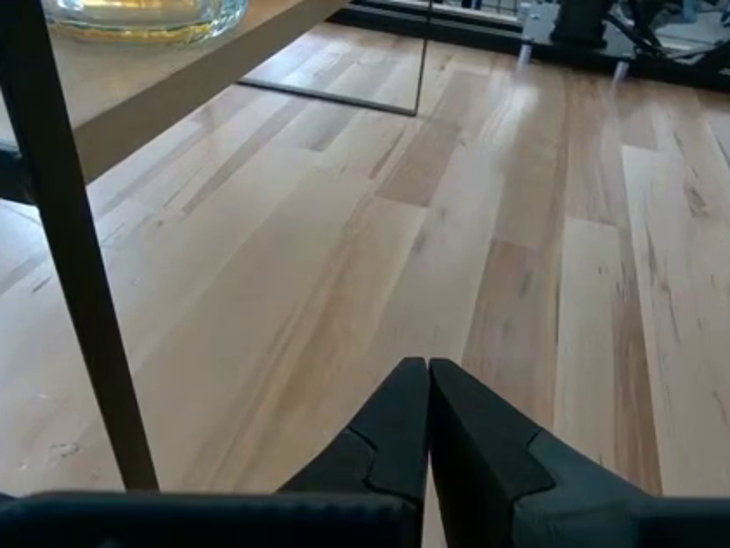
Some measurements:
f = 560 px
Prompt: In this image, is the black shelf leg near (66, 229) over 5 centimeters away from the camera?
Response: yes

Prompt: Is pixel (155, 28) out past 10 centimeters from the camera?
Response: yes

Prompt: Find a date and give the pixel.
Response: I don't see the date anywhere in the frame.

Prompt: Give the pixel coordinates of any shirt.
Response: I'd need a view that shows the shirt, and this one doesn't.

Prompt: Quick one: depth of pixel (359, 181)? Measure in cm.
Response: 39.0 centimeters

